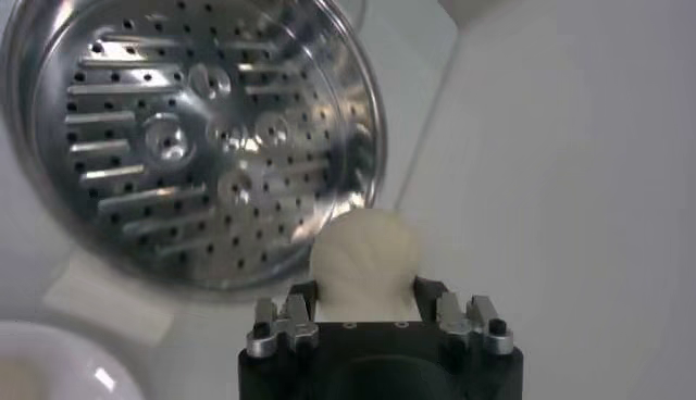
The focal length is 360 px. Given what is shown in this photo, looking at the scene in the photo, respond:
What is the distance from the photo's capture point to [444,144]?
2.109 ft

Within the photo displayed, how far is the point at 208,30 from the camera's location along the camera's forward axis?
1.134ft

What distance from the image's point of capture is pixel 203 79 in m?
0.34

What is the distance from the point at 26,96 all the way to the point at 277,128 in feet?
0.65

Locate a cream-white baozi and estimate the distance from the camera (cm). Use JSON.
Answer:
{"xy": [364, 264], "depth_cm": 22.5}

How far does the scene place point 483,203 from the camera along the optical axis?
1.651ft

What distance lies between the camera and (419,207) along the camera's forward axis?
604 millimetres

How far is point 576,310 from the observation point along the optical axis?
34.7 cm

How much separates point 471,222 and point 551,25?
0.38 metres

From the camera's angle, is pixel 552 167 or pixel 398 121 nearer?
pixel 552 167

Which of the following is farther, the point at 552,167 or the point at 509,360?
the point at 552,167

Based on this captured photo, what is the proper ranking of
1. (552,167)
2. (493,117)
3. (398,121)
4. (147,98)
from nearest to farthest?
(147,98) → (552,167) → (493,117) → (398,121)

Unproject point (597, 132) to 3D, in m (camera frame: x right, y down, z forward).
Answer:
(0.294, -0.086, 0.428)

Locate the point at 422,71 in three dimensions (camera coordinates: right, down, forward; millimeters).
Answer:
(138, -261, 705)

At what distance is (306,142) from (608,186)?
1.080 feet

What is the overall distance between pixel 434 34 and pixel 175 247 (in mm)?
659

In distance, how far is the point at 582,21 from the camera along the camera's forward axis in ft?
1.80

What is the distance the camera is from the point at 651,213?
34.1 centimetres
